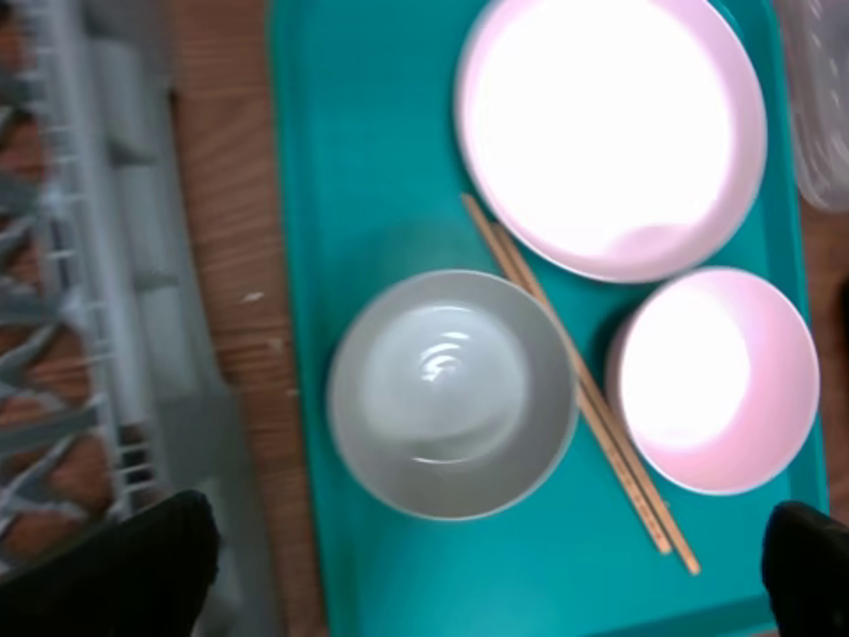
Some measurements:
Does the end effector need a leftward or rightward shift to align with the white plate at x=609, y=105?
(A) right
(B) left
(A)
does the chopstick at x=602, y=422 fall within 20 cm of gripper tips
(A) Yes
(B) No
(B)
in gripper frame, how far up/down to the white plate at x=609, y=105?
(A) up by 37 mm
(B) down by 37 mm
(A)
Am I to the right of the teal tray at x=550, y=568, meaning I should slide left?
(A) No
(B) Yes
(A)
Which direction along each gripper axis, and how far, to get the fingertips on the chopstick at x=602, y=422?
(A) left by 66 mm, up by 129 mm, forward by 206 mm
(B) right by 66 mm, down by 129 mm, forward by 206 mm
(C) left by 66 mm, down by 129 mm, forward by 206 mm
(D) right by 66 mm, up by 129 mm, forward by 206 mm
(B)
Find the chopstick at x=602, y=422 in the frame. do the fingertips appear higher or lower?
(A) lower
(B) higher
(A)
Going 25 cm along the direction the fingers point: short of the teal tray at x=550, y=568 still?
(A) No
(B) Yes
(A)
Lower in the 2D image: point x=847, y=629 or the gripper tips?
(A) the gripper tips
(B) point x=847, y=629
(B)
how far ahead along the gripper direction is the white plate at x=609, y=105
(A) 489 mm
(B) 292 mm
(B)
